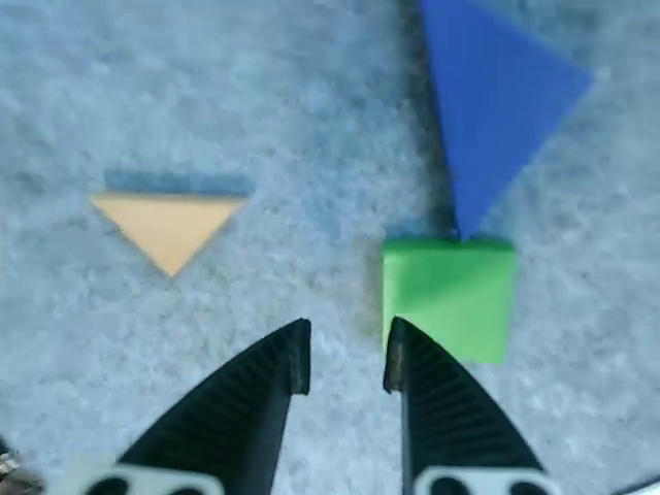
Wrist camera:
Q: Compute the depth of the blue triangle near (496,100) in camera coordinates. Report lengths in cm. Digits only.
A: 11.2
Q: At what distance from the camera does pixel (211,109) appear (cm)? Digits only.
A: 12.9
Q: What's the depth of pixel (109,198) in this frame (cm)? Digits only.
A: 13.5
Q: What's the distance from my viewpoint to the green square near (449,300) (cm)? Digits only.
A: 12.9
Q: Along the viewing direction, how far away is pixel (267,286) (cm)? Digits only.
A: 14.7
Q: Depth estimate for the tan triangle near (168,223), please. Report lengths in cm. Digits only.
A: 13.4
